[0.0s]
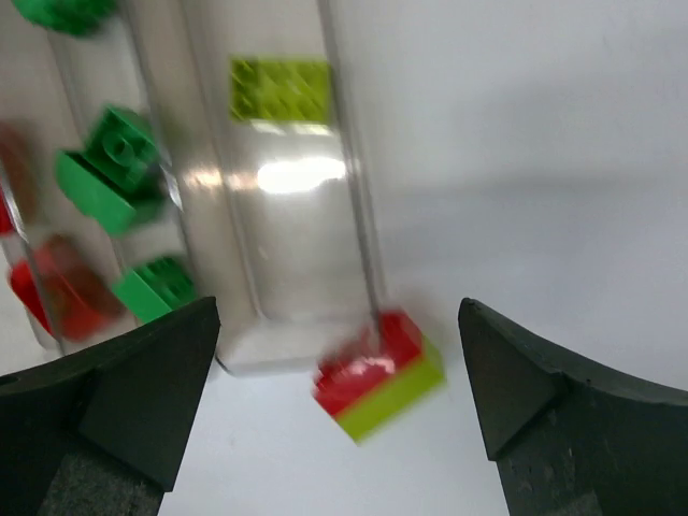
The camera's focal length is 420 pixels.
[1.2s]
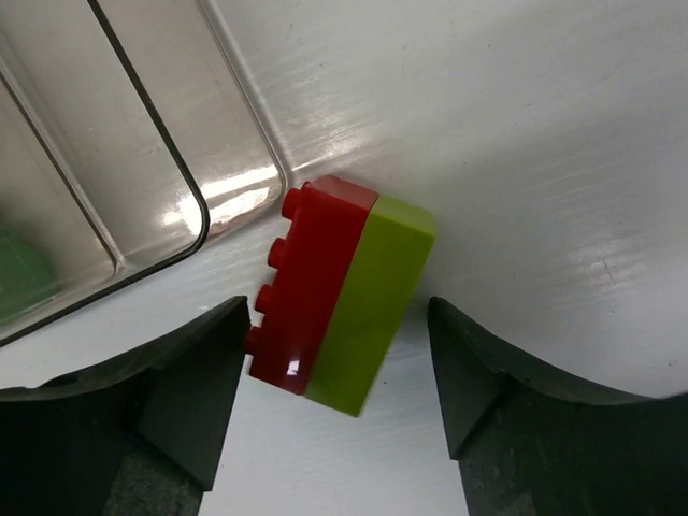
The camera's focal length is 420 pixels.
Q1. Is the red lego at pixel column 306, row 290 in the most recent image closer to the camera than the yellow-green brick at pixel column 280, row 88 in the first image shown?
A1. yes

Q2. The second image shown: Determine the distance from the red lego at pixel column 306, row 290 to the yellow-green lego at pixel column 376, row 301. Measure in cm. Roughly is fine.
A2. 2 centimeters

